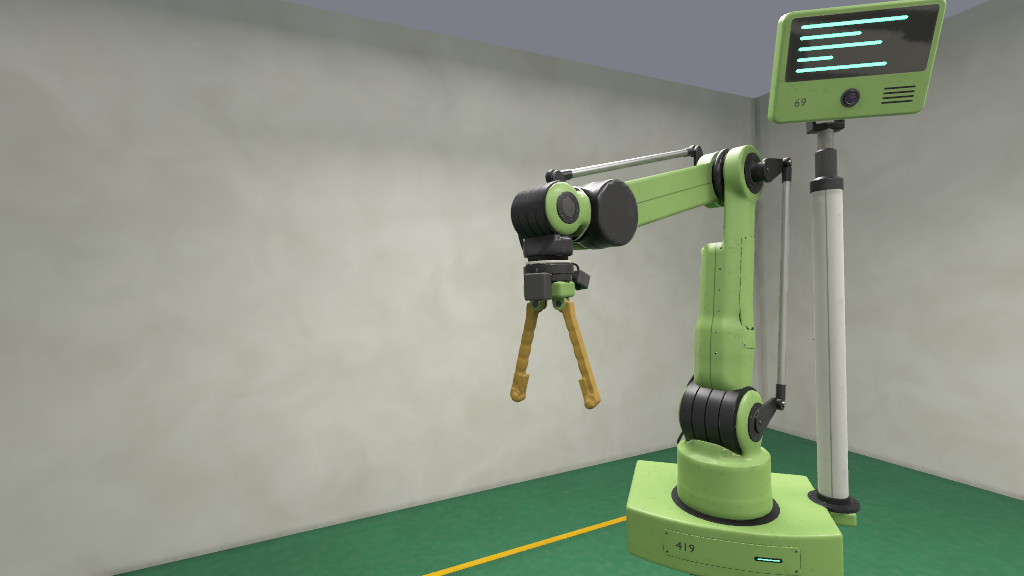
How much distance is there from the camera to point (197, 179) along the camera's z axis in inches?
97.19

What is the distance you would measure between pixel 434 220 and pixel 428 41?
1.141 m

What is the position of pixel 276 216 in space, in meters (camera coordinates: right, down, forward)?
(-1.313, -0.399, 2.625)

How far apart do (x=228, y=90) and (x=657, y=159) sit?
2.539m

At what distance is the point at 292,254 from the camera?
2.658m

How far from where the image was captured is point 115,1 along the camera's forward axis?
2328mm

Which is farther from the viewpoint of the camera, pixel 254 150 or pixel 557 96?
pixel 557 96

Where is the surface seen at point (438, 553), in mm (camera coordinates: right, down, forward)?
(-377, 1361, 2414)

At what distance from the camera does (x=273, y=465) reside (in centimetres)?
261.0

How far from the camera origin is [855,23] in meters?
0.816

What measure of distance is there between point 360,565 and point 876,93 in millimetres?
2672

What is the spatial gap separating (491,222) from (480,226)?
0.281 ft

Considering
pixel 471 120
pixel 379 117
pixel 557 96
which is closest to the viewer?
pixel 379 117

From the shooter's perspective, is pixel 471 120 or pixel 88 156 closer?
pixel 88 156

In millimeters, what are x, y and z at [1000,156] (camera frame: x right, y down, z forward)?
(2934, -790, 2828)

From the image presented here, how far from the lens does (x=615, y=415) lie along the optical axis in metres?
3.605

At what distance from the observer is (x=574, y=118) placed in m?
3.467

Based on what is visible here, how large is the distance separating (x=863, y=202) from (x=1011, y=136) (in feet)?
2.752

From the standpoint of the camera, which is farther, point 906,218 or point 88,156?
point 906,218

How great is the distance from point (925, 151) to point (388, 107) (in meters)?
3.547

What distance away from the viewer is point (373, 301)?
2.845 m

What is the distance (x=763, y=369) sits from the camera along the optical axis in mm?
4294

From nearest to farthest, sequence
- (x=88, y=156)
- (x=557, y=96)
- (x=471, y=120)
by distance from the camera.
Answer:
(x=88, y=156)
(x=471, y=120)
(x=557, y=96)
